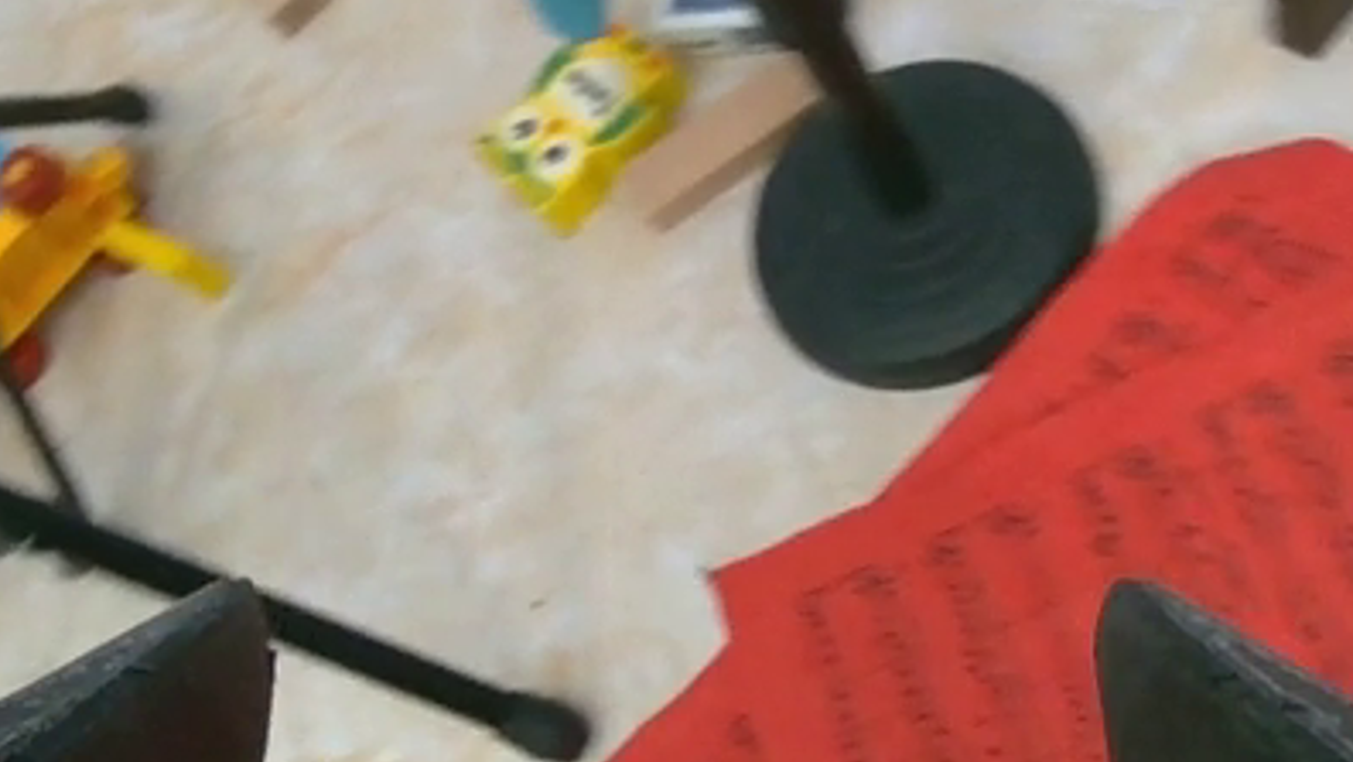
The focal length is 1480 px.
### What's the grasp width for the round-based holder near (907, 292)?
I'd put it at 106 millimetres.

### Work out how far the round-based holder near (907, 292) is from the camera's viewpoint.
Approximately 437 millimetres.

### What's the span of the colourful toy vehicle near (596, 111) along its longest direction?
I'd put the colourful toy vehicle near (596, 111) at 69 millimetres.

